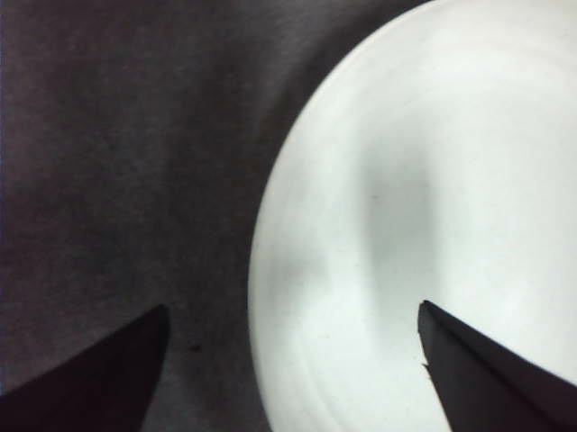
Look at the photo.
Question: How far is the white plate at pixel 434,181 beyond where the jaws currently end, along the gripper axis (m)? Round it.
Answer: 0.05

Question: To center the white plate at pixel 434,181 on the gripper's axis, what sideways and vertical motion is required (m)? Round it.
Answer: right: 0.05; up: 0.03

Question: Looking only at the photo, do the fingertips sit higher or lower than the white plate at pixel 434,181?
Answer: lower

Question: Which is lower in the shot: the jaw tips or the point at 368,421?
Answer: the point at 368,421

